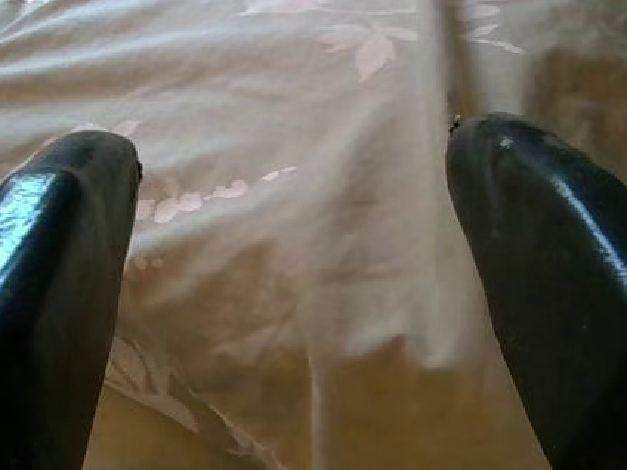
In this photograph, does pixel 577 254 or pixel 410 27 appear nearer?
pixel 577 254

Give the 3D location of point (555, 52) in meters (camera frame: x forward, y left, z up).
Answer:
(0.257, -0.105, 0.080)

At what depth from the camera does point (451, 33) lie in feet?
0.89

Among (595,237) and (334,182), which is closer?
(595,237)

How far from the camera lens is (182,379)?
0.806 feet

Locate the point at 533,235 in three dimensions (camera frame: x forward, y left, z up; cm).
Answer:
(7.4, -2.7, 0.0)

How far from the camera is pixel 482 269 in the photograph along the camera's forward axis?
0.09m

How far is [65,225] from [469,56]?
0.23m

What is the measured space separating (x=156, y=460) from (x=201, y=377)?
0.10 m

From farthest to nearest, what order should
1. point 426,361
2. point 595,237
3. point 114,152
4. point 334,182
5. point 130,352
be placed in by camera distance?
point 130,352, point 334,182, point 426,361, point 114,152, point 595,237

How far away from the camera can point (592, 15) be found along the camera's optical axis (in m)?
0.27

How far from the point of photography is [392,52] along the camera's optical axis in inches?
10.62

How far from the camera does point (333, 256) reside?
0.679ft

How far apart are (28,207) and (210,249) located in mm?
157

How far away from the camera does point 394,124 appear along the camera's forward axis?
242 millimetres

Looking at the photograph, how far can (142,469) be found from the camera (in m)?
0.31

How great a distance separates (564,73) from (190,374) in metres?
0.20

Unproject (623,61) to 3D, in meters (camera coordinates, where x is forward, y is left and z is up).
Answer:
(0.266, -0.139, 0.078)

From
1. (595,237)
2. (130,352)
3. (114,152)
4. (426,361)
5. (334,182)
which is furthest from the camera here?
(130,352)

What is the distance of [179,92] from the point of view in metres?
0.28

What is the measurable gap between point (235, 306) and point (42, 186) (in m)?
0.15

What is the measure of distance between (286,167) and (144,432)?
0.551 ft

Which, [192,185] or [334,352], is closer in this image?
[334,352]
